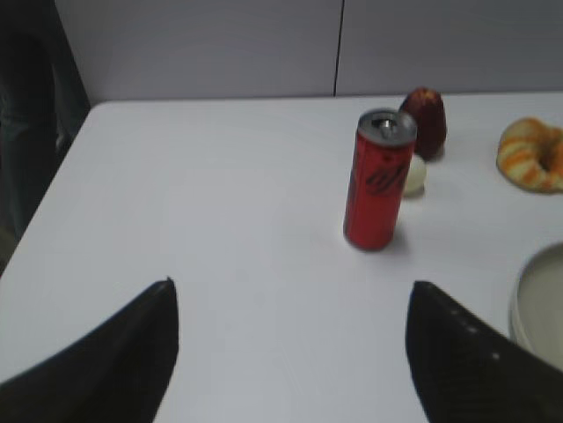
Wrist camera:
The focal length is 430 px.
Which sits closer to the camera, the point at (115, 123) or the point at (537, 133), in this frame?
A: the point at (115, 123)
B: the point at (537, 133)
B

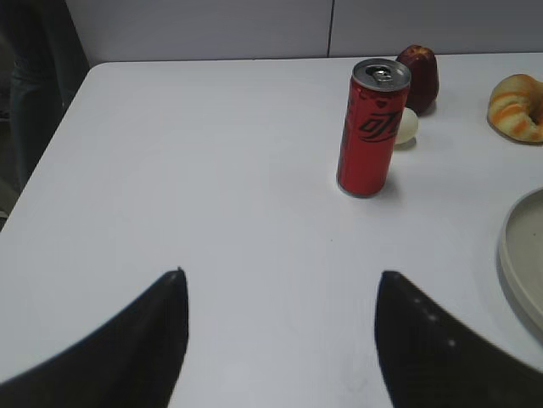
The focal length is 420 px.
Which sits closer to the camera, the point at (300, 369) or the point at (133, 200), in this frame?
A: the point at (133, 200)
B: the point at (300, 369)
B

